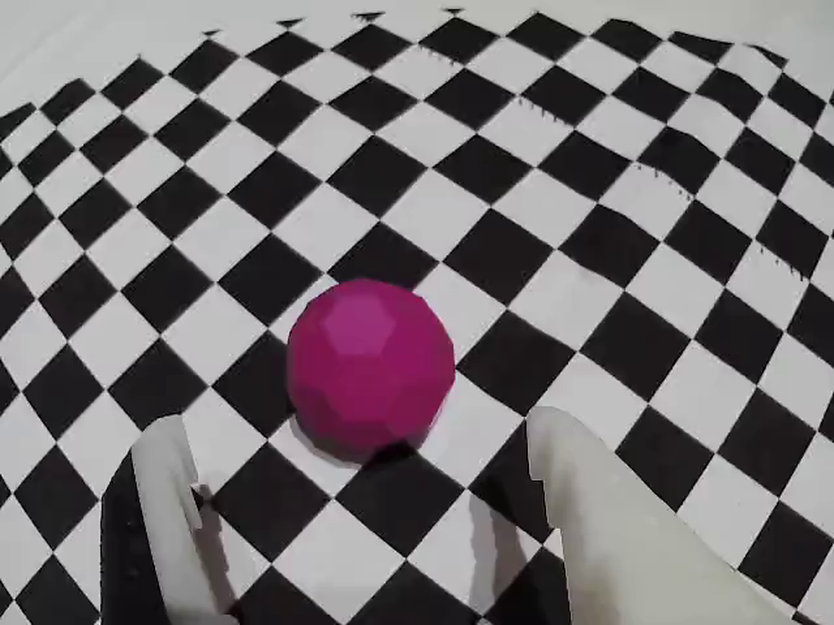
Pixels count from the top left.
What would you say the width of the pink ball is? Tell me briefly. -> roughly 32 millimeters
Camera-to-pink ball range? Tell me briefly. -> Its depth is about 125 millimeters.
